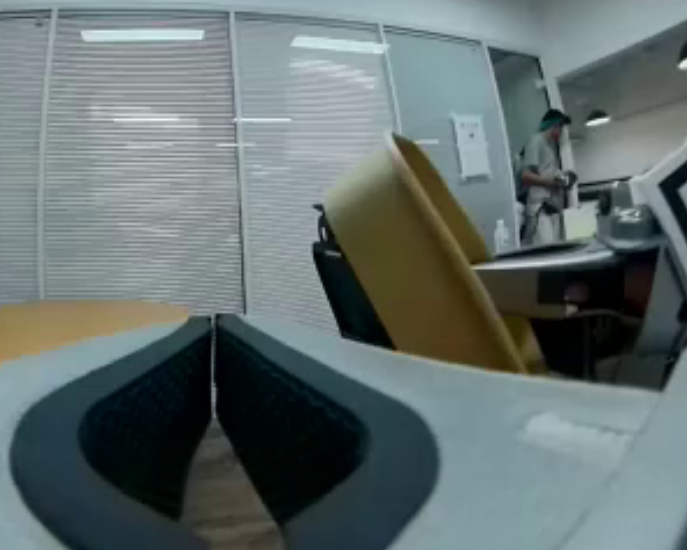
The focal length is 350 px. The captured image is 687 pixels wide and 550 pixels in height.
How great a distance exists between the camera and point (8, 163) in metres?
1.200

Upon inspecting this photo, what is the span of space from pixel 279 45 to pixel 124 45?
3.190 feet

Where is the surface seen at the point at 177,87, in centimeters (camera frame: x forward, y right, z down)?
(156.7, -88.0, -100.5)

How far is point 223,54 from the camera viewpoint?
1660 mm

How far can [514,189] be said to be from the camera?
291.0 centimetres

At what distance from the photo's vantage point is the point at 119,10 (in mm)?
1293

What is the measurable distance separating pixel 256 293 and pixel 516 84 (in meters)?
3.081

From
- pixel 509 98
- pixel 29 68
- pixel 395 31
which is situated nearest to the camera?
pixel 29 68

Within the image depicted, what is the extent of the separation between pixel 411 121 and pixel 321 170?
805 millimetres

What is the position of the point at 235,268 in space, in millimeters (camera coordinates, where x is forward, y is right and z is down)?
(1900, -577, -20)

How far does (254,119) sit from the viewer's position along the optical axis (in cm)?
180.9

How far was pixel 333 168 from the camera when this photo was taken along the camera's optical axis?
2.093 metres

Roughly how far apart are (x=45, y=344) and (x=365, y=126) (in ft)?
6.790

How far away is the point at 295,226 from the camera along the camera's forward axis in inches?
79.82

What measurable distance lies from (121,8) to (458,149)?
8.238 ft

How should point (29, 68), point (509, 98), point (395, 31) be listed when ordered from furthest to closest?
point (509, 98) > point (395, 31) > point (29, 68)

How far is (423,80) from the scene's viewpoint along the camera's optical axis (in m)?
2.373

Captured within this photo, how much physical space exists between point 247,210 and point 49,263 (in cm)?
111.2

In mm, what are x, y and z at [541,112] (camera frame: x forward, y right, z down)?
(3284, 2086, -1437)

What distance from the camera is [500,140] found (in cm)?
280.5

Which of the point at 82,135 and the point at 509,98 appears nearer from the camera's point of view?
the point at 82,135

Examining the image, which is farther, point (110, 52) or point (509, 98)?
point (509, 98)
